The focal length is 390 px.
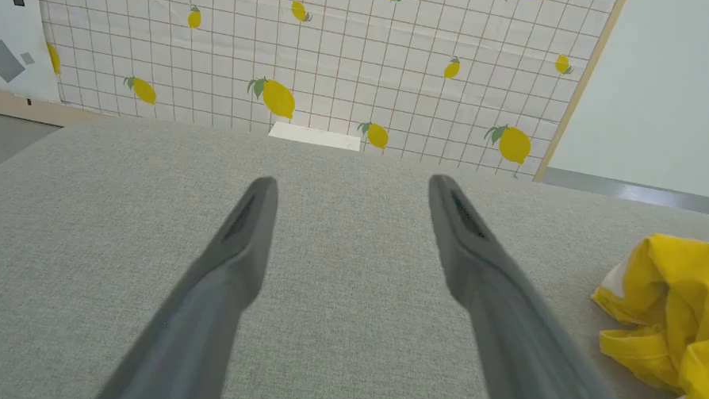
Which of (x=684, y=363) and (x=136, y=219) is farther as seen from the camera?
(x=136, y=219)

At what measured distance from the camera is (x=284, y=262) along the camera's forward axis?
271 mm

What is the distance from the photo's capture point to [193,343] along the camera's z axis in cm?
6.6

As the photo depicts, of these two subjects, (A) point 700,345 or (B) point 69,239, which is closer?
(A) point 700,345

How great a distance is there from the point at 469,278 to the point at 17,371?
0.23 m

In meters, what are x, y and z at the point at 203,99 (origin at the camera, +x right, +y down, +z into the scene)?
(-0.371, -0.245, 0.910)

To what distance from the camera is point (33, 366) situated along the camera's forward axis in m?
0.19

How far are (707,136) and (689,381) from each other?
1.25 meters

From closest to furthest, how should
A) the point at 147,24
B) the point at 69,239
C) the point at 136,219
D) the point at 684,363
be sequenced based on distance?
the point at 684,363 → the point at 69,239 → the point at 136,219 → the point at 147,24

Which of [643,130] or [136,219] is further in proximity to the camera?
[643,130]

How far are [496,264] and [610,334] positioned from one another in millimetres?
228

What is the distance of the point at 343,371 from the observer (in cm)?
21.7

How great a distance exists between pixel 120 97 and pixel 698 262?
108.2 cm

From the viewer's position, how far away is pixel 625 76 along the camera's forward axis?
1.00m

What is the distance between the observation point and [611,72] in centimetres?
99.5

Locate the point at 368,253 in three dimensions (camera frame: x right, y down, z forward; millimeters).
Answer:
(9, 39, 293)

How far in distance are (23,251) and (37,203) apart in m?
0.06

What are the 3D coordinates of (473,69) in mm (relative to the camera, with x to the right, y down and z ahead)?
(261, -289, 842)

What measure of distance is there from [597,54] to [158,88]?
1.00 meters

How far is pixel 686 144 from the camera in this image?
110.1 centimetres

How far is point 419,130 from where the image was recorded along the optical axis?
3.058ft

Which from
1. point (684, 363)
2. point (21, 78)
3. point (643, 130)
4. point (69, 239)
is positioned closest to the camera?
point (684, 363)

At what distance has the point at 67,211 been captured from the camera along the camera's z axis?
28.0cm
